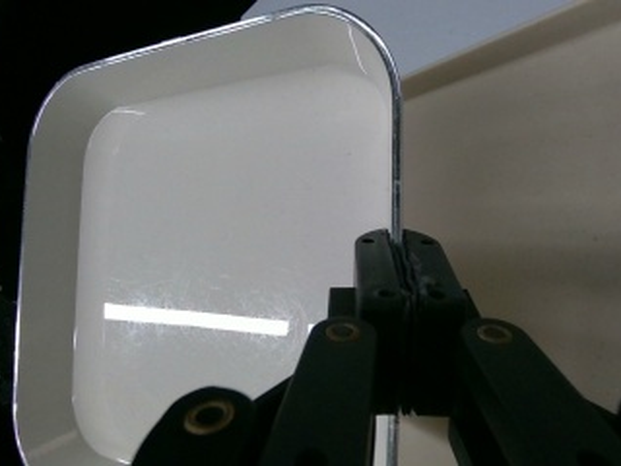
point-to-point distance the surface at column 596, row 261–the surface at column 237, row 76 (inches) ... 6.3
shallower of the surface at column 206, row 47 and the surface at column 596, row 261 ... surface at column 596, row 261
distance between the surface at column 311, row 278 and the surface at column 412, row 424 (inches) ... 3.0
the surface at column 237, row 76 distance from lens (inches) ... 7.6
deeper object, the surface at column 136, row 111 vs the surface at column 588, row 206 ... surface at column 136, row 111
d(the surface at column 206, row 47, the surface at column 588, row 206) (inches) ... 6.2
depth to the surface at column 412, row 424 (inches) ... 7.0
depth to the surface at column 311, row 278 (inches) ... 6.7
